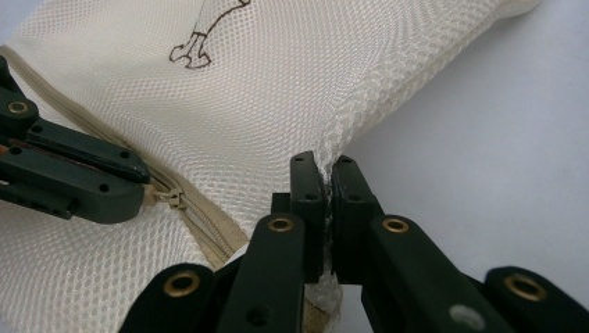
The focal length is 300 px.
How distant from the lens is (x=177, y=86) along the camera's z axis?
197 millimetres

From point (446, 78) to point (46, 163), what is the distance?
19.5 cm

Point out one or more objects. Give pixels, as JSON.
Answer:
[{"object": "zipper", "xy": [171, 194]}]

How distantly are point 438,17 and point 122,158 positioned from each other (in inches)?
5.66

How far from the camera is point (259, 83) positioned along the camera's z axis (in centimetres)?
18.6

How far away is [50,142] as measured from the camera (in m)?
0.11

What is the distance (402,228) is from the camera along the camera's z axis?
0.228ft

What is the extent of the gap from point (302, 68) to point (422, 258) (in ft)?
0.48

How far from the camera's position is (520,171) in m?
0.14

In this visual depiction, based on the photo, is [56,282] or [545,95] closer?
[56,282]

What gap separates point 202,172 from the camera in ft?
0.43

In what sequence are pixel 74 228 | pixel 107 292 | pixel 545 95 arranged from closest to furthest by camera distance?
pixel 107 292
pixel 74 228
pixel 545 95

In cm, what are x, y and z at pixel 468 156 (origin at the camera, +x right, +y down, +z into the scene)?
(8.5, -0.5, 14.6)

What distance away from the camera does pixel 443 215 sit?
13.3cm

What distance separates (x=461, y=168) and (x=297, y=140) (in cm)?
8.1

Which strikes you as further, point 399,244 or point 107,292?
point 107,292

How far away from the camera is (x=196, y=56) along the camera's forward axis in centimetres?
21.0

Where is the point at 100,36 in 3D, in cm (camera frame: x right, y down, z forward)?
(-15.3, -10.3, 23.8)
